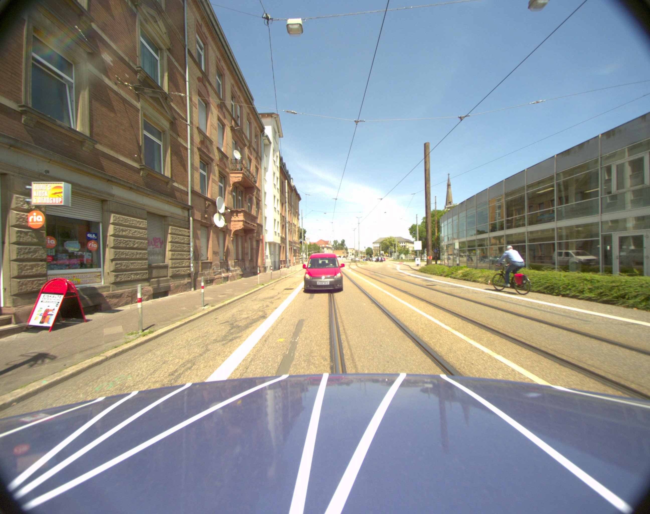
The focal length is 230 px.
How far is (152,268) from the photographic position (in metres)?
8.84

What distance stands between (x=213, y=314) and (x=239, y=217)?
388 inches

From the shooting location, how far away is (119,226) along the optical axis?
7.26 metres

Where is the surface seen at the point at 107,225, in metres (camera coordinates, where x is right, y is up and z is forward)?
(-6.58, 1.04, 6.89)

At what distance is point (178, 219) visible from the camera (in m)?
10.2

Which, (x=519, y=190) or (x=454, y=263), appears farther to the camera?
(x=454, y=263)

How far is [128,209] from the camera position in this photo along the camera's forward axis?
7.61 m

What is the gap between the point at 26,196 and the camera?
192 inches

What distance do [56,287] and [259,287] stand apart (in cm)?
815

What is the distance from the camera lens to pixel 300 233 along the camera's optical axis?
197ft

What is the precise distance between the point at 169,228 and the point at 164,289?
256cm

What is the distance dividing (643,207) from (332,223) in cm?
2069

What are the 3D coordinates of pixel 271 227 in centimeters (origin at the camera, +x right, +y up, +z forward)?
(-602, 358, 2536)

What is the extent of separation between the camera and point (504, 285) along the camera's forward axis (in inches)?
361

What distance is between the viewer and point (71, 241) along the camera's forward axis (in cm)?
657

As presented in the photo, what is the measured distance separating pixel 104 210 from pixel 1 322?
3.47m

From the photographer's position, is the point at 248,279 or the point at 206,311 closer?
the point at 206,311

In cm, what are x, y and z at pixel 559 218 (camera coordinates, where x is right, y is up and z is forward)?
(1339, 234, 1312)

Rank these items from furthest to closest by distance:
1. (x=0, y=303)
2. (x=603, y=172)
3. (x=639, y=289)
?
(x=603, y=172) > (x=639, y=289) > (x=0, y=303)

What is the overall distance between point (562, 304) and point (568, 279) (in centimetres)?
184

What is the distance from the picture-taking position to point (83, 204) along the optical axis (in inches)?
254

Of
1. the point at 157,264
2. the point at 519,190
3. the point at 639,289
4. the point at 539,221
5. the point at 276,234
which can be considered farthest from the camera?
the point at 276,234

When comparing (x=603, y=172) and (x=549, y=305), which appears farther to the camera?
(x=603, y=172)
